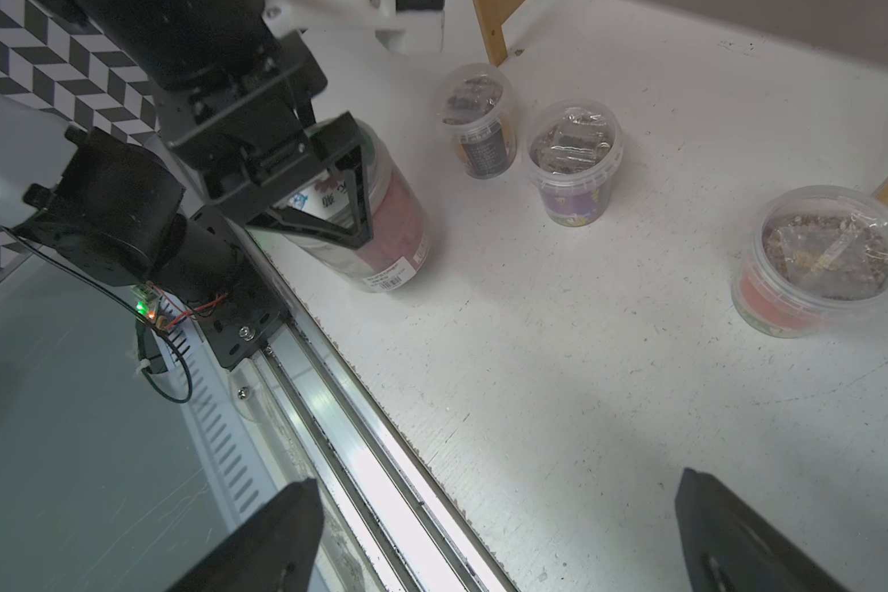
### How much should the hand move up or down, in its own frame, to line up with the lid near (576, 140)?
47 millimetres up

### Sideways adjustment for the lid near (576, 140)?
68 millimetres right

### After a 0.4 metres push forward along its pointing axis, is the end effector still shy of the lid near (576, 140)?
No

